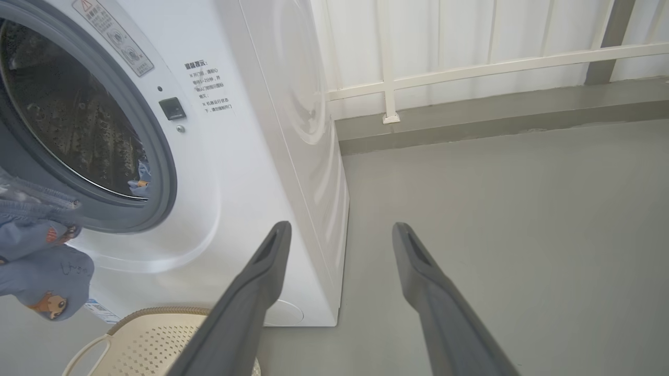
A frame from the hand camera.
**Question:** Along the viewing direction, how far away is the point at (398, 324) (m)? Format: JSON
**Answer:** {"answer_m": 0.485}

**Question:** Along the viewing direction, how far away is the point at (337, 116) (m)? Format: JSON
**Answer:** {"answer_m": 1.188}

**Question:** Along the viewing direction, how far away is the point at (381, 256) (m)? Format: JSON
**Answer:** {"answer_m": 0.629}

